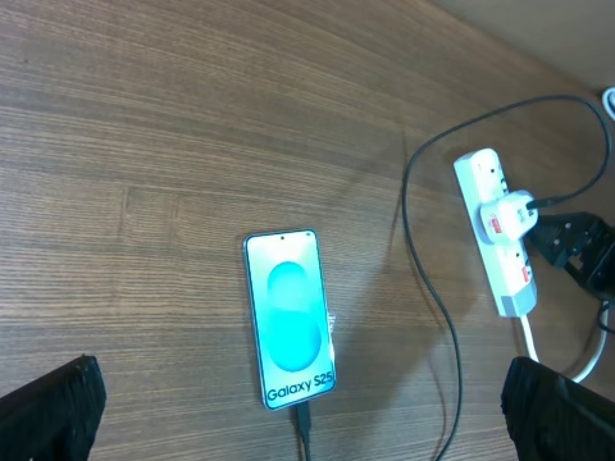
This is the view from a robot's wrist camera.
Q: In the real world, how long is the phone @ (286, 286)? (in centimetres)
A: 14.7 cm
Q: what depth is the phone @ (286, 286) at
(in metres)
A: 0.361 m
